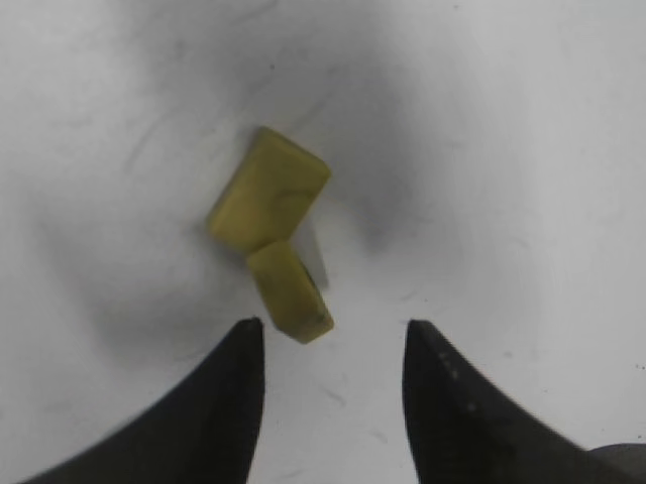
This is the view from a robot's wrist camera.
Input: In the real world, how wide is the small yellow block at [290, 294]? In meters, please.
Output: Roughly 0.014 m.
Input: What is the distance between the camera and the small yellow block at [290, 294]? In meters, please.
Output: Roughly 0.128 m.
